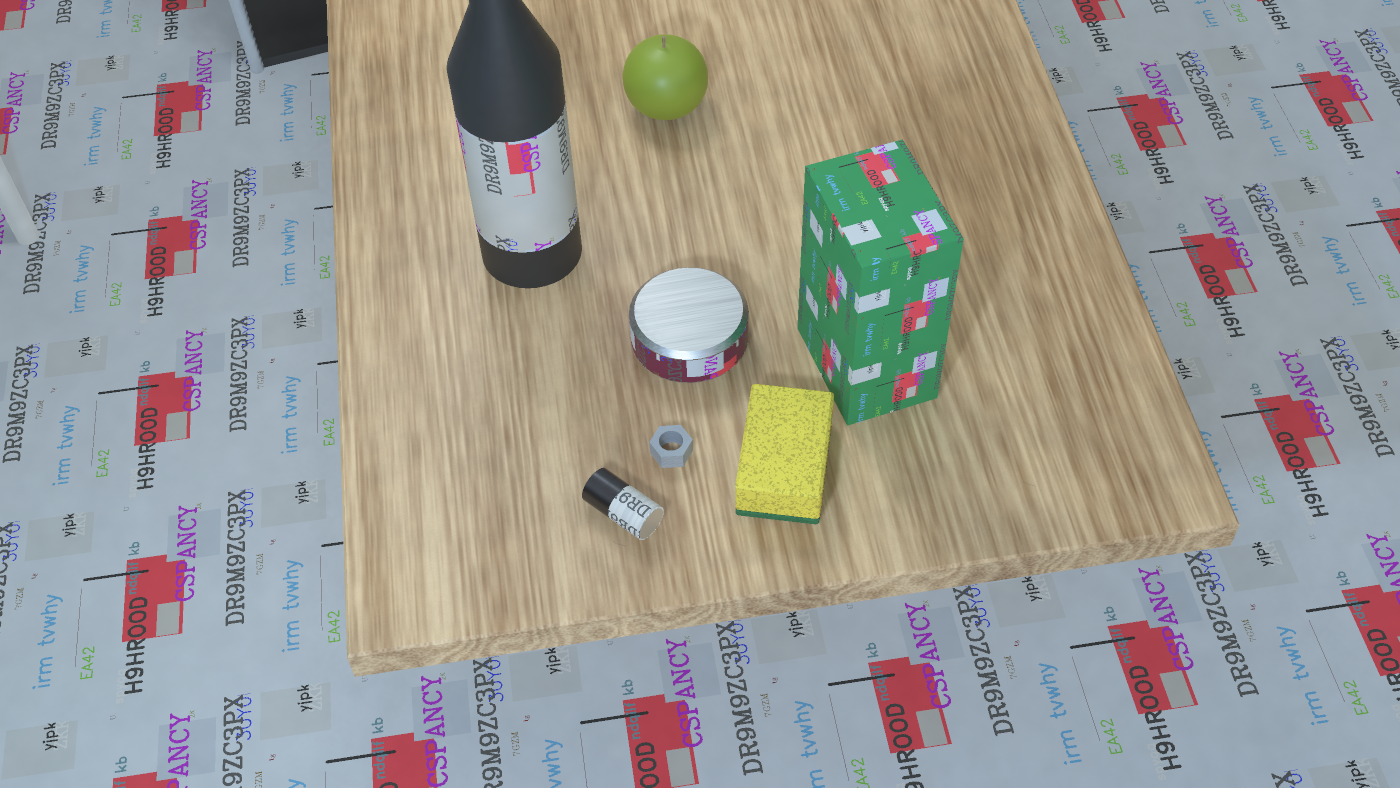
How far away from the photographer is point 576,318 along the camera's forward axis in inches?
46.64

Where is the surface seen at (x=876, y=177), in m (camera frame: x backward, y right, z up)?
(-1.033, 0.113, 0.138)

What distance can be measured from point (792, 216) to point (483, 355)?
0.863ft

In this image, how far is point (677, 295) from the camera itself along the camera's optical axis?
45.28 inches

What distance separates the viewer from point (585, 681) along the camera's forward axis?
1.69 m

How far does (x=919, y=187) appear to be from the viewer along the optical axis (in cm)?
102.7

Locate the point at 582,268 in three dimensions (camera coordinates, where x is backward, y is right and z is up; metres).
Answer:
(-1.214, -0.088, 0.094)

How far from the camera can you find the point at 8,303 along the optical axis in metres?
2.02

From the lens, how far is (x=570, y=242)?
3.903ft

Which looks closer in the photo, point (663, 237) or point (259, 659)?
point (663, 237)

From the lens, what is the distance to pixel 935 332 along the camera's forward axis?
3.511ft

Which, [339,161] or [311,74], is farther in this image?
[311,74]

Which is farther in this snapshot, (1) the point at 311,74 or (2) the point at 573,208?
(1) the point at 311,74

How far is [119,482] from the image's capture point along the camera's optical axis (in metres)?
1.86

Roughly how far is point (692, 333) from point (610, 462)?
108 mm

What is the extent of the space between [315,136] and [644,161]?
3.415 ft

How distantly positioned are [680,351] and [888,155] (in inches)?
7.82
